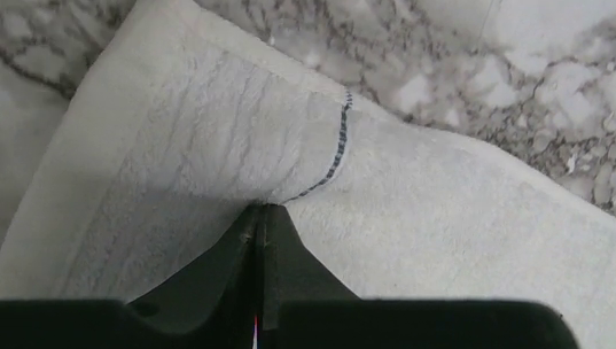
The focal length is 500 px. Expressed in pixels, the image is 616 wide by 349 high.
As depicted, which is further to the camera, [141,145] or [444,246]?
[444,246]

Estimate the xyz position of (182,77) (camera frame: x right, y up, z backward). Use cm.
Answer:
(-3.2, 2.5, -12.6)

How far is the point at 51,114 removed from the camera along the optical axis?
0.11 m

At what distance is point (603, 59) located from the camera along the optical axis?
0.23 meters

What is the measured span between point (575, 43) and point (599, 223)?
0.11 metres

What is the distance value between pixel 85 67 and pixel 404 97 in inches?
4.00

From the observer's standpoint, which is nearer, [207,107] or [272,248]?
[272,248]

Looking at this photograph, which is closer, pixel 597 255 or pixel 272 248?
pixel 272 248

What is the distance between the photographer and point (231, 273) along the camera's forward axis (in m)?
0.09

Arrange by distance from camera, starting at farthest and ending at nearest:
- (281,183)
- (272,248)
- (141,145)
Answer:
(281,183) → (141,145) → (272,248)

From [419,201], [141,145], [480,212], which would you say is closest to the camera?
[141,145]

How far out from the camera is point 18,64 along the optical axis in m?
0.11

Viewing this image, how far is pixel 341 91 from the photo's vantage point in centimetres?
15.4

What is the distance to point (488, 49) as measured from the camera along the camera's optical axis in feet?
0.60

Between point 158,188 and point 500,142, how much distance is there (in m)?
0.14

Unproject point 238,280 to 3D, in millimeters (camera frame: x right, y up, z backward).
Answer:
(-13, -19, -91)

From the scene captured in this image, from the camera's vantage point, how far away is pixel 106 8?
0.11 meters

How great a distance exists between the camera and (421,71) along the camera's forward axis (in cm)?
17.0

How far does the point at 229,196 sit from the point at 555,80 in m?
0.15

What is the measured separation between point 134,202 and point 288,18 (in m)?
0.07

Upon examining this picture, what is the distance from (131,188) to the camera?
12.8 centimetres

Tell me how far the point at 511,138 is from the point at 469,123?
2.8 centimetres

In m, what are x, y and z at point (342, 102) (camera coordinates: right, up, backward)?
(0.010, 0.022, -0.155)
